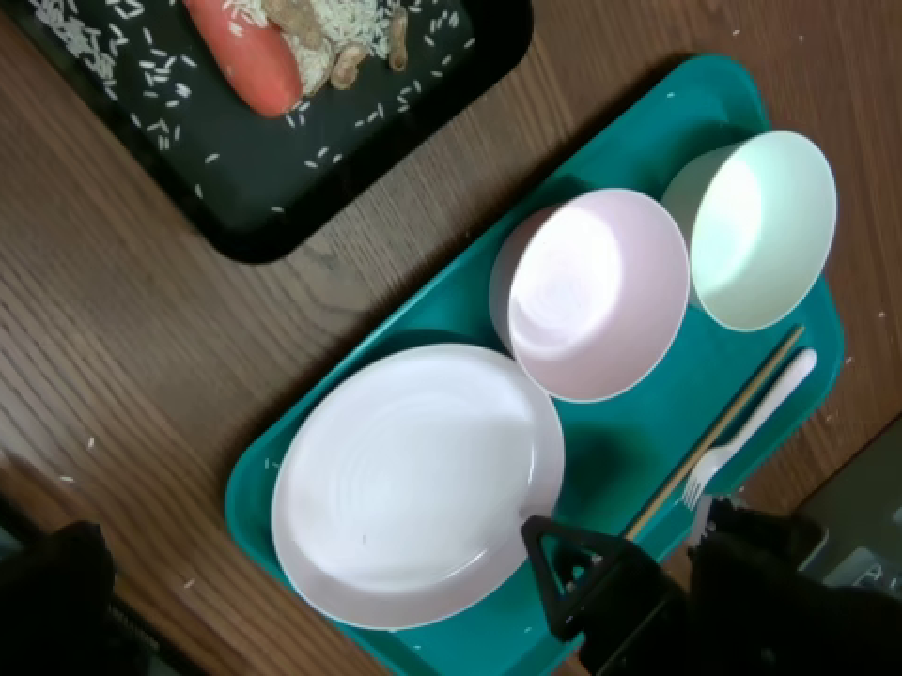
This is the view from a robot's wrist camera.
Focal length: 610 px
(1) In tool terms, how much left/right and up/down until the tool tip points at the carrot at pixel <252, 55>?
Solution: Go 6.2 cm to the left and 6.7 cm up.
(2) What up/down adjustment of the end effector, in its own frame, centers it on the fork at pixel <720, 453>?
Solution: The up/down offset of the fork at pixel <720, 453> from the tool axis, in the gripper frame, is 21.2 cm down.
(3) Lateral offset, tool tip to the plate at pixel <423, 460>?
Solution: From here, 1.4 cm to the right.
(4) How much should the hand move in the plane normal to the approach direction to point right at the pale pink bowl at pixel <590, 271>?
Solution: The alignment correction needed for the pale pink bowl at pixel <590, 271> in the tool frame is 11.5 cm to the right and 5.3 cm down.
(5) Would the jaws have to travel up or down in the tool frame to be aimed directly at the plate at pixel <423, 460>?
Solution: In the gripper's own frame, pointing straight at the plate at pixel <423, 460> requires the gripper to move down.
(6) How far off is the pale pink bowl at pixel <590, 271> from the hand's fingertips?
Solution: Something like 30.6 cm.
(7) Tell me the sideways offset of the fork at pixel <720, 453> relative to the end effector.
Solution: That's 24.5 cm to the right.
